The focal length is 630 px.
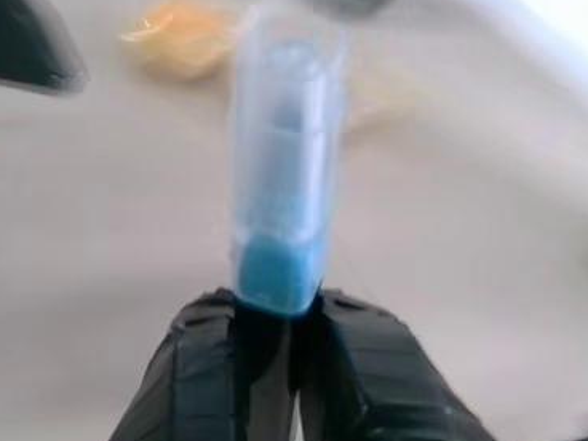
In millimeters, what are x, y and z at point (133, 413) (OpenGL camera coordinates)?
(-17, -20, -64)

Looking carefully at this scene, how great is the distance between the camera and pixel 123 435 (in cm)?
6.2

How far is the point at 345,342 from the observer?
2.83 inches

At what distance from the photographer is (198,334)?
7.3 cm

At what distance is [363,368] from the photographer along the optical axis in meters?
0.068

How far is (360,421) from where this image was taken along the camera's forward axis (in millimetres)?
63

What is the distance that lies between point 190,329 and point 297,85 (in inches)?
1.30

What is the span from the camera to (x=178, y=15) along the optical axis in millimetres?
403

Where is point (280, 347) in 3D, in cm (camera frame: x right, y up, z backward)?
(-0.2, -1.6, -8.1)

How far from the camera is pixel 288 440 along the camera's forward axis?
88 millimetres

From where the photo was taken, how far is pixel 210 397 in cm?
6.3

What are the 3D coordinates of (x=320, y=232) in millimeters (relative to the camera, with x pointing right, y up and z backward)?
(3, -2, -84)

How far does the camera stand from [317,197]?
0.083 m
